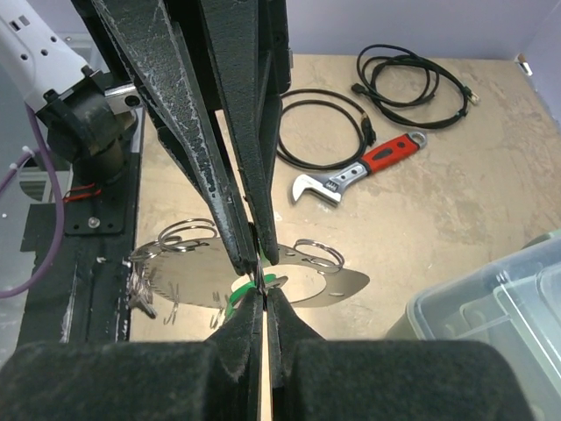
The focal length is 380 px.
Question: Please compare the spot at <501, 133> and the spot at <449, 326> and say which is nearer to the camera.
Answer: It's the spot at <449, 326>.

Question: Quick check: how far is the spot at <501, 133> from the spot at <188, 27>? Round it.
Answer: Straight line: 27 inches.

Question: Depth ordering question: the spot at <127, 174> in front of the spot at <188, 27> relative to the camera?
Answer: no

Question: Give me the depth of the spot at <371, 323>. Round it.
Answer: Looks like 18 inches.

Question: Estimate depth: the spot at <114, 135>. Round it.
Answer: Close to 17 inches.

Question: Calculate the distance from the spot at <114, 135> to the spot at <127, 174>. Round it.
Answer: Roughly 4 inches.

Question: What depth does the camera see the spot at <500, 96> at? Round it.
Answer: Depth: 28 inches.

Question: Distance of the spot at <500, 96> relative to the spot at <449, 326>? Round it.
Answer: Estimated: 22 inches.

